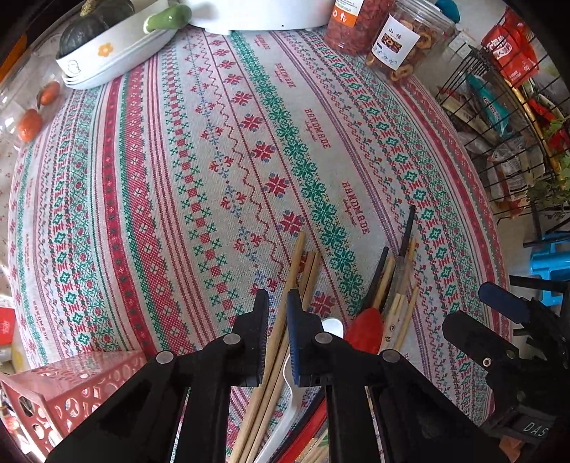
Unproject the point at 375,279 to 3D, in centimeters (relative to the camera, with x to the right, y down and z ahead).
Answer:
(6.8, 2.7, 14.1)

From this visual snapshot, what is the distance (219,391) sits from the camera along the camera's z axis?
53mm

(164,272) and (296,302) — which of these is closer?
(296,302)

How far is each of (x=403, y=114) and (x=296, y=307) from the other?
0.712 ft

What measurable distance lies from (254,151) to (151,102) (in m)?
0.121

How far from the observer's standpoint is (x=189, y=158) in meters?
0.145

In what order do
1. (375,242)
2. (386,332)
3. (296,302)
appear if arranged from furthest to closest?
(375,242) → (386,332) → (296,302)

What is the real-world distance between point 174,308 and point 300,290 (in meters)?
0.083

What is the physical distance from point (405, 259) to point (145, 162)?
0.699ft

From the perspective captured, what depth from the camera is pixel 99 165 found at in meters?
0.134

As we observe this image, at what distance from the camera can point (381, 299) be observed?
13.7cm

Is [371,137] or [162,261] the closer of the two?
[162,261]

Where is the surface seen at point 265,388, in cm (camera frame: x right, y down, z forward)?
(-0.9, 9.9, 12.2)

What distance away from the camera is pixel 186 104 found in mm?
152

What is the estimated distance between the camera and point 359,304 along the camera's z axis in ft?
0.460

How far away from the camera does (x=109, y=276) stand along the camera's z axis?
124 millimetres

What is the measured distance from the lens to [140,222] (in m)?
0.134
